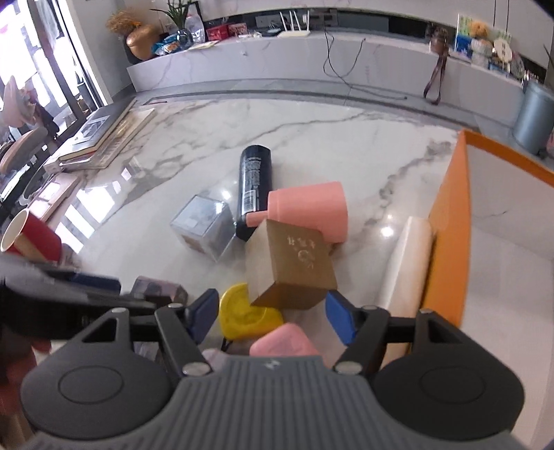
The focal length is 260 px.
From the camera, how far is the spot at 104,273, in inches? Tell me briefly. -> Close to 10.9 in.
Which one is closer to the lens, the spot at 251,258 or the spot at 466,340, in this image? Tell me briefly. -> The closer one is the spot at 466,340.
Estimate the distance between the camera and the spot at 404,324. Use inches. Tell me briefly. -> That's 3.6 in.
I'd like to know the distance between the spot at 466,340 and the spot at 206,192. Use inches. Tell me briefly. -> My estimate is 12.6 in.
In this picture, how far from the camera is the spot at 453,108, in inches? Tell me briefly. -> Somewhere near 43.9 in.
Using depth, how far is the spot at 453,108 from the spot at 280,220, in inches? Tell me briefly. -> It's about 61.0 in.
